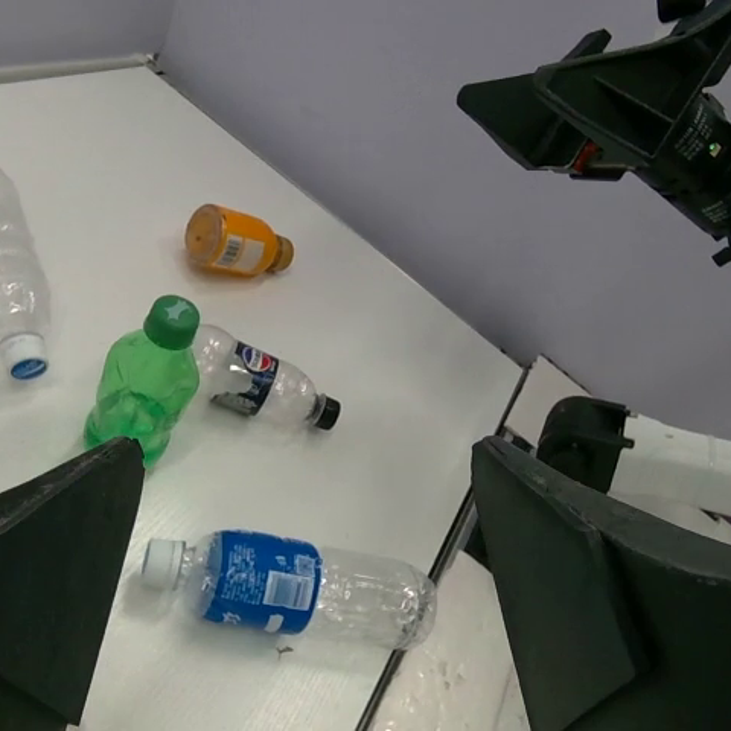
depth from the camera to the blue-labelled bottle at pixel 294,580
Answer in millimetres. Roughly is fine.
The blue-labelled bottle at pixel 294,580 lies at roughly 394mm from the camera.
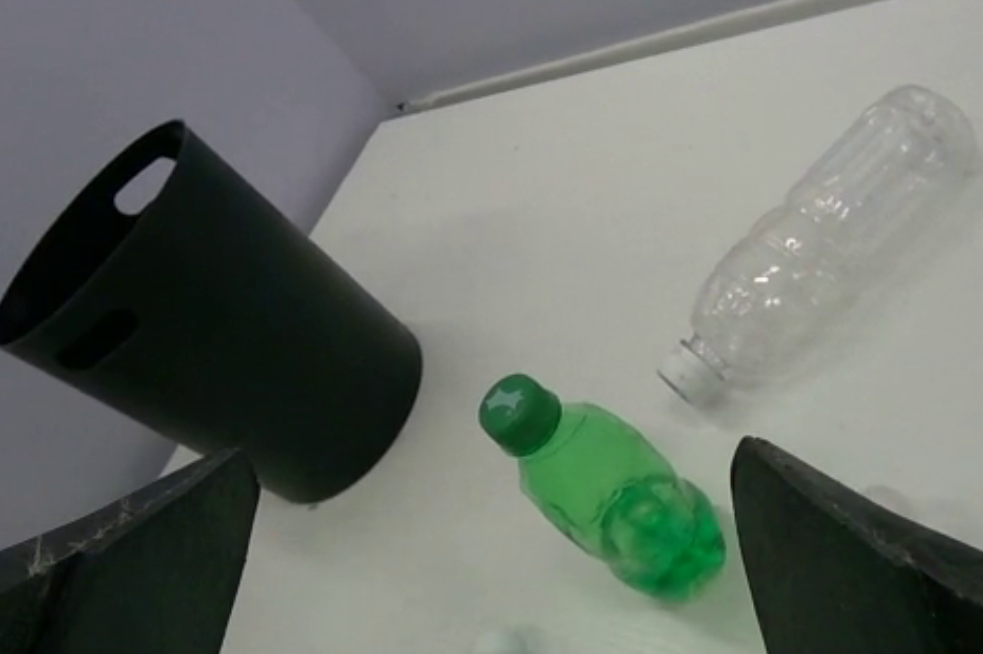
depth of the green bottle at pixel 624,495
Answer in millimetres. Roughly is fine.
The green bottle at pixel 624,495 lies at roughly 358mm from the camera.
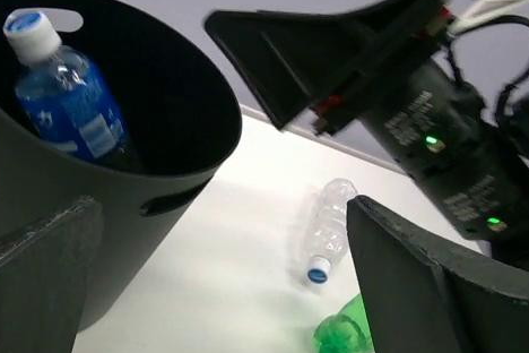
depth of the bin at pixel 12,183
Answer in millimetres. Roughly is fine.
The bin lies at roughly 251mm from the camera.
